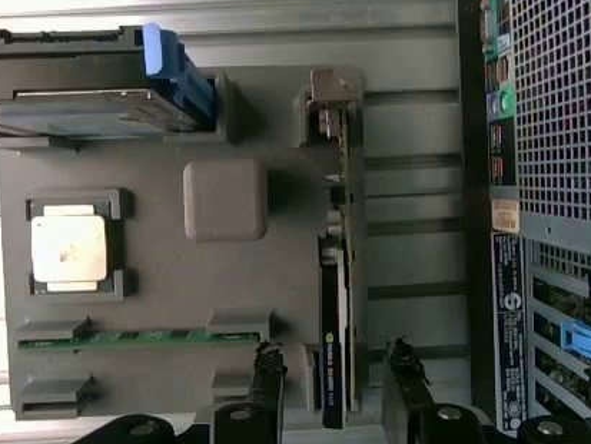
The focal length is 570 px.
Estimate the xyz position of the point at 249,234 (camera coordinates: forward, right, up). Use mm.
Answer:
(202, -16, -4)

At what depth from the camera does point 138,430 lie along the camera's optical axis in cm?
9.9

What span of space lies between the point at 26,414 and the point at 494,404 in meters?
0.272

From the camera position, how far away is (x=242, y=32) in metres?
0.339

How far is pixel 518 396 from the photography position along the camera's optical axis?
33.5cm

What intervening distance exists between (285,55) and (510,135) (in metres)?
0.140

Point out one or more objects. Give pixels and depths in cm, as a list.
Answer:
- gpu (336, 307): 26.8 cm

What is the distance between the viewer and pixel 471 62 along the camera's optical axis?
321mm

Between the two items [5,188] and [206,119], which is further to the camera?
[5,188]

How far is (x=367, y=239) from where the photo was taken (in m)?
0.347

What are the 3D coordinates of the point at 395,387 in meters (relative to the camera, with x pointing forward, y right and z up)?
(0.131, 0.023, -0.038)

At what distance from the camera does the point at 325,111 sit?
261 mm

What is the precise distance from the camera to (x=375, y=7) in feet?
1.107

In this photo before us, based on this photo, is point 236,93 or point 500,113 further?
point 236,93

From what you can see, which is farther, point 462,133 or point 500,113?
point 462,133

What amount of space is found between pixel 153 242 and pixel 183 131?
0.255 ft

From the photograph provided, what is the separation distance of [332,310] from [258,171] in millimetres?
96

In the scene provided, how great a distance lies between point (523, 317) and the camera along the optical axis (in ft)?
1.089
